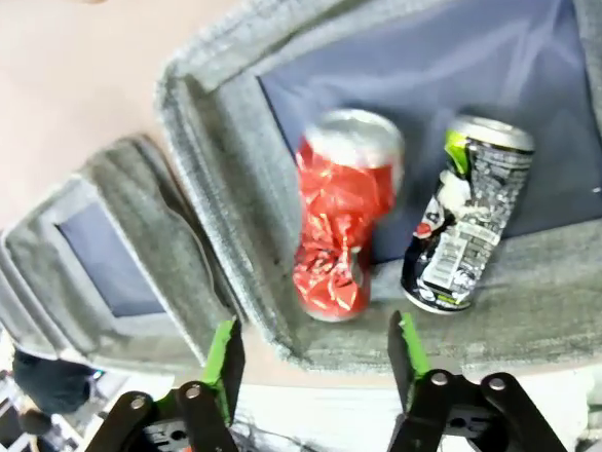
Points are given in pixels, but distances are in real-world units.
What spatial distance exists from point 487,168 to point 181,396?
0.173 m

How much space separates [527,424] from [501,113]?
0.178 meters

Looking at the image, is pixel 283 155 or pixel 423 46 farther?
pixel 283 155

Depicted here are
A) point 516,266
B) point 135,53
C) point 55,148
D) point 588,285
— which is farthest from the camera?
point 55,148

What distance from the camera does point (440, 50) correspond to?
0.627 ft

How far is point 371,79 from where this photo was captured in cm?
21.6

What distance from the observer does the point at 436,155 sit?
22.3cm

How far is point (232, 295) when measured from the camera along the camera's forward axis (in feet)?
1.174

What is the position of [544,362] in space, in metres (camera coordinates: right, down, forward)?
(0.130, 0.071, 0.161)

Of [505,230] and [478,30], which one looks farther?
[505,230]

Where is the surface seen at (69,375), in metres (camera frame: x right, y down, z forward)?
(-1.119, 0.706, 1.463)

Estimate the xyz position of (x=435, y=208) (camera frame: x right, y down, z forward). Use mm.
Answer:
(78, -11, 210)

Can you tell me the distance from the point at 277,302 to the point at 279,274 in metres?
0.023

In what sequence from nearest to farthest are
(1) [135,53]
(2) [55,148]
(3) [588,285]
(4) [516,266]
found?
(3) [588,285] < (4) [516,266] < (1) [135,53] < (2) [55,148]

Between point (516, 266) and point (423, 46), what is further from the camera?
point (516, 266)

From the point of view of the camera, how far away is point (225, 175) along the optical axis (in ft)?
0.803

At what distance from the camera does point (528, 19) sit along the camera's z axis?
160 millimetres

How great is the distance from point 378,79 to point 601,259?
0.618ft

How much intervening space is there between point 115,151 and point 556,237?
34.4 centimetres

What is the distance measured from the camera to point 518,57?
0.174m

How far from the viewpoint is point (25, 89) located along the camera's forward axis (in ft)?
1.165

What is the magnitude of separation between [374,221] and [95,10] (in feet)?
1.019

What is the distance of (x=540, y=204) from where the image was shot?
0.206 meters
